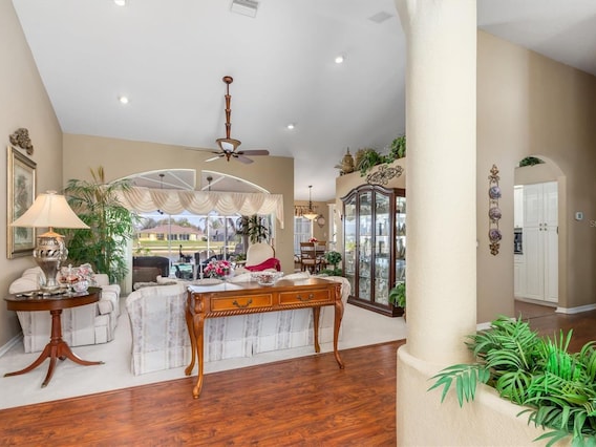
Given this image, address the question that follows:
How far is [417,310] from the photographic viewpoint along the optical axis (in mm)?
1827

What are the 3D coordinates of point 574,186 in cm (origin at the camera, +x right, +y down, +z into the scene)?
(428, -58, 553)

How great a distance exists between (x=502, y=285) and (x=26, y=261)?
6.33 metres

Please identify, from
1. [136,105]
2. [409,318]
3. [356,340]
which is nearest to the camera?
[409,318]

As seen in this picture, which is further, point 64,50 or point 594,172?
point 594,172

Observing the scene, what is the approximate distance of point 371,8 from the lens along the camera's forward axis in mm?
4456

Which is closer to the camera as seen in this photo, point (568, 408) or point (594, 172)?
point (568, 408)

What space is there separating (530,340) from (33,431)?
2984 mm

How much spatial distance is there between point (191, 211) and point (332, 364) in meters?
5.37

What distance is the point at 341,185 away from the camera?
724cm

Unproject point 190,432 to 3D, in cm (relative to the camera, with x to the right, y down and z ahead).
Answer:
(-69, 135, 225)

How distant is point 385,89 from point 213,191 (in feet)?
14.1

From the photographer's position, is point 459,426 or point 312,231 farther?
point 312,231

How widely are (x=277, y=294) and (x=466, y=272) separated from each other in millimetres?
1753

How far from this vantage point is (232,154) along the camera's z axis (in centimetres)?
526

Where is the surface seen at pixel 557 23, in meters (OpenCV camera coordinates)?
(3.19, -2.46, 4.40)

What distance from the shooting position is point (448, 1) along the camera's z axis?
174cm

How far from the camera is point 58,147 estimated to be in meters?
6.24

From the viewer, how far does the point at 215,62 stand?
17.3ft

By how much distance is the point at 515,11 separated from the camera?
165 inches

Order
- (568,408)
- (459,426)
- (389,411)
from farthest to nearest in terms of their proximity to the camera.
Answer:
(389,411), (459,426), (568,408)

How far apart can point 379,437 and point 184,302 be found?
2008mm

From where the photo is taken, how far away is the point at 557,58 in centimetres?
526
